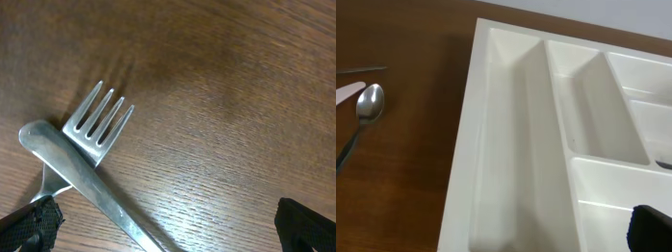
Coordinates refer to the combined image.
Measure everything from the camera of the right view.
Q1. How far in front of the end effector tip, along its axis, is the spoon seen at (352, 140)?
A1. 177 millimeters

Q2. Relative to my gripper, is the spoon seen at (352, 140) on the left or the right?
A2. left

